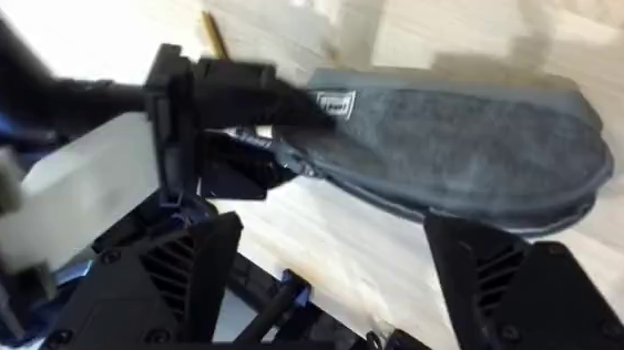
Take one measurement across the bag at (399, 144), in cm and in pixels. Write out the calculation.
Actual size ≈ 20.6 cm
Endpoints: (278, 130), (611, 170)
Apparent size = √((611 − 278)² + (170 − 130)²) = 335 px
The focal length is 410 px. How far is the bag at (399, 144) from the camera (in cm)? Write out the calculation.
Distance from the camera = focal length × actual size ÷ apparent size = 410 × 20.6 ÷ 335 = 25.2 cm
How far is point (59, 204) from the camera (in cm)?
20.6
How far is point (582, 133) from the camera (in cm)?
23.2
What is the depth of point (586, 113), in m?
0.243
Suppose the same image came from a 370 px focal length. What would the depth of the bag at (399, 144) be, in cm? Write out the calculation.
Distance from the camera = focal length × actual size ÷ apparent size = 370 × 20.6 ÷ 335 = 22.8 cm
